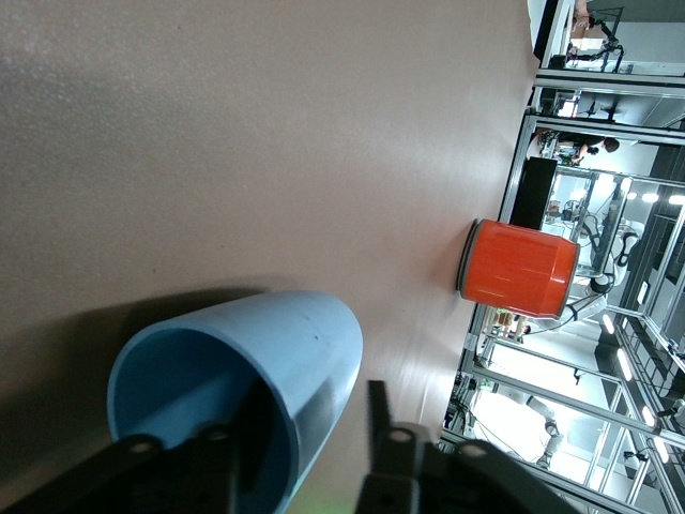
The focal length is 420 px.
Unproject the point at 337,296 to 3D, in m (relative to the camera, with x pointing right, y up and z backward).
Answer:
(-0.006, -0.026, -0.317)

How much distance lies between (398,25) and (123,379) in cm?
28.4

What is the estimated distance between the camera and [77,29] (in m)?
0.110

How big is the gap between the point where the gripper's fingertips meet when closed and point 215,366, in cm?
5.7

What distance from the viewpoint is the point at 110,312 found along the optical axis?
0.462 feet

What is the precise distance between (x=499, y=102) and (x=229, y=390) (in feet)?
2.509

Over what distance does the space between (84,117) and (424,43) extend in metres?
0.311

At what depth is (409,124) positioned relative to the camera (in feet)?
1.209

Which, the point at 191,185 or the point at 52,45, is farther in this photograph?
the point at 191,185

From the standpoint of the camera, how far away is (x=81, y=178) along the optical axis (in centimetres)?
12.0

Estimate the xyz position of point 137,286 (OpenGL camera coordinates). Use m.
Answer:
(-0.074, -0.009, -0.147)

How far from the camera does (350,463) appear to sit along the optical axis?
0.467m

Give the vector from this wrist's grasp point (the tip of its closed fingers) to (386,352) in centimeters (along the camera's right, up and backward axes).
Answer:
(5.9, -4.5, -32.5)

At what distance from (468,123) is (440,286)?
0.262 m

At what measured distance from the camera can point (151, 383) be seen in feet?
0.512

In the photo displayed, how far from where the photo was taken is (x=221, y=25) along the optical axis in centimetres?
15.3

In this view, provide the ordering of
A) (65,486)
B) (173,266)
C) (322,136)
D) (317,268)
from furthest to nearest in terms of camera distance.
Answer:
(317,268) > (322,136) > (173,266) > (65,486)

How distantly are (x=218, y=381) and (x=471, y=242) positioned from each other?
707 mm

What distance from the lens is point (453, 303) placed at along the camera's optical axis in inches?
34.80

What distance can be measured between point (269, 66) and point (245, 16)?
0.077 feet

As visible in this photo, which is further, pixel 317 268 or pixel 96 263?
pixel 317 268

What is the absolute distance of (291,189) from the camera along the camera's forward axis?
0.730 feet

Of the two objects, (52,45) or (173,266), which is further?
(173,266)

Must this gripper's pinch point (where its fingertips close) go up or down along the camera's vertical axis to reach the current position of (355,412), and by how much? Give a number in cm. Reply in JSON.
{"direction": "down", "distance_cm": 9.8}

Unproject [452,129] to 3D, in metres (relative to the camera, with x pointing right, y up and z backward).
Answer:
(0.131, 0.164, -0.511)

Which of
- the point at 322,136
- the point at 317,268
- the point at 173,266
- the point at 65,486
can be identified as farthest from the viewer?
the point at 317,268

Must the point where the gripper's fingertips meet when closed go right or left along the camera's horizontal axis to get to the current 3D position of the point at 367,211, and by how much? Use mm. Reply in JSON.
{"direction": "right", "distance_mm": 28}
